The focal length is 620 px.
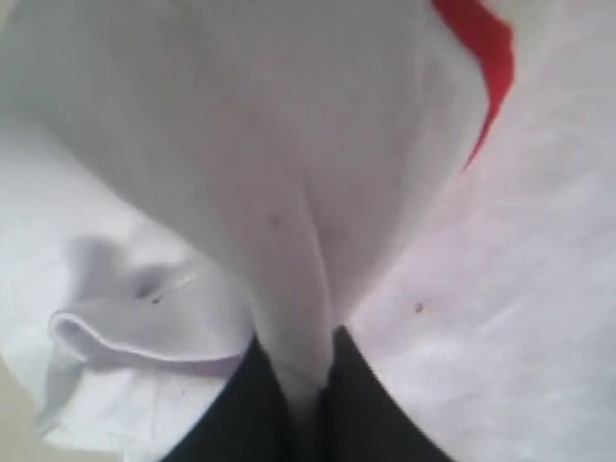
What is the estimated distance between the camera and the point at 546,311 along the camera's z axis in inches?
6.60

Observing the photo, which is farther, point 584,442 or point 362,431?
point 584,442

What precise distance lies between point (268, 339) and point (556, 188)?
0.10m

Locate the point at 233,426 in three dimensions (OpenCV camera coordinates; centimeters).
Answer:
(-1.0, 2.5, 8.2)

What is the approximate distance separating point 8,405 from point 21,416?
1.0 cm

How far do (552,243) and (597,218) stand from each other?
13 millimetres

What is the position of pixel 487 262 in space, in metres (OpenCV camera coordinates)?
(0.050, 0.009, 0.174)

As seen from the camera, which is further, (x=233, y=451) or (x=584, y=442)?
(x=584, y=442)

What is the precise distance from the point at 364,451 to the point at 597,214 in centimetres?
11.6

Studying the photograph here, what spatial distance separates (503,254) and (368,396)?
95 millimetres

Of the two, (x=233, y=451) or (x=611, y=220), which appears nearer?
(x=233, y=451)

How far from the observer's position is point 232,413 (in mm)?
85

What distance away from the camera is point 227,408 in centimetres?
8.7

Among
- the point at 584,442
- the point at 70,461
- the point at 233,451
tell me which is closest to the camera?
the point at 233,451

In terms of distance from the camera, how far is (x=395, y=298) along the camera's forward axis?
0.18 m

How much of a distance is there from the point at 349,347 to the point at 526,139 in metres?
0.09

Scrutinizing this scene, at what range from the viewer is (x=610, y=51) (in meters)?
0.16

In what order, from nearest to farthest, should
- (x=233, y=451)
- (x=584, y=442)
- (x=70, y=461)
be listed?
(x=233, y=451), (x=584, y=442), (x=70, y=461)

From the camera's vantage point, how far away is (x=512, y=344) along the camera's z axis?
17.1 cm

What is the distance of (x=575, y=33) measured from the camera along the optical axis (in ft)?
0.54

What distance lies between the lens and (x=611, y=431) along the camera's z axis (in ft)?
0.53

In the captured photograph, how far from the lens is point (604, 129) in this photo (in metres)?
0.16

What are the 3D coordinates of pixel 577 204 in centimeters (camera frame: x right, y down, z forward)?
(7.2, -0.7, 16.6)
